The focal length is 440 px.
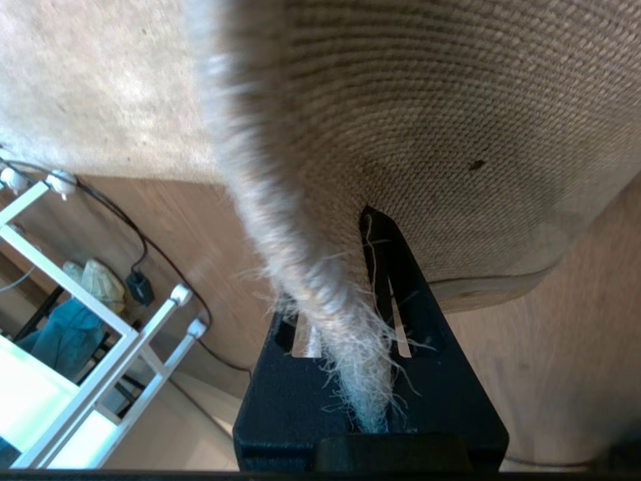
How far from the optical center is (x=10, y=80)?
2.234 feet

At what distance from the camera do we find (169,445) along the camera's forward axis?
6.667 feet

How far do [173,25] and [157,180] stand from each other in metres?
0.317

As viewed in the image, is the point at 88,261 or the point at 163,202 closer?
the point at 163,202

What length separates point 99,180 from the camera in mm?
817

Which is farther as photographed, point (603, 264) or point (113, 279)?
point (113, 279)

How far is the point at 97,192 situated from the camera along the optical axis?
863 mm

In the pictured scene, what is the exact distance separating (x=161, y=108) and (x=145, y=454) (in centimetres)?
187.8

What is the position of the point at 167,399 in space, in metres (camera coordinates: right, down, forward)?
(-0.711, 0.735, 1.981)

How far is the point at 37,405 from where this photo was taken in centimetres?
92.8

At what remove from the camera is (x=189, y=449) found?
2.120m

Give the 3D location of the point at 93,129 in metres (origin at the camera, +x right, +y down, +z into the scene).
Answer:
(-0.352, -0.171, 0.666)

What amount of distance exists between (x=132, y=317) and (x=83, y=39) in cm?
110.7

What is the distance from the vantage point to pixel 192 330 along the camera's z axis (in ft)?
3.690

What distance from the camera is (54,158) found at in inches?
32.09

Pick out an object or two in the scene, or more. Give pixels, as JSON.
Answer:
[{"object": "white metal rack", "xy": [15, 321]}]

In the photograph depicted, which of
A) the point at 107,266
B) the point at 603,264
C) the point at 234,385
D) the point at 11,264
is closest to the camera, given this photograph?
the point at 603,264

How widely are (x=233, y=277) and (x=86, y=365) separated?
739mm
